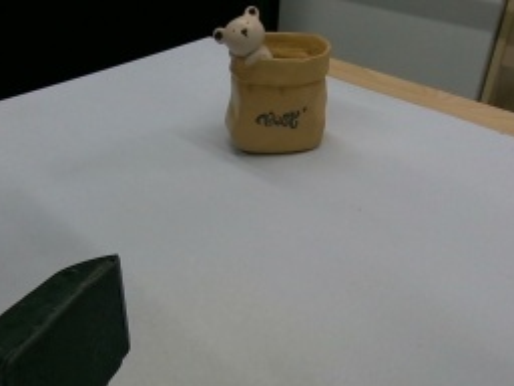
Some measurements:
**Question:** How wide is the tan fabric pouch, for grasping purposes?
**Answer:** ~7.2 centimeters

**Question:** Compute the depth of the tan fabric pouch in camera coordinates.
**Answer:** ~31.9 centimeters

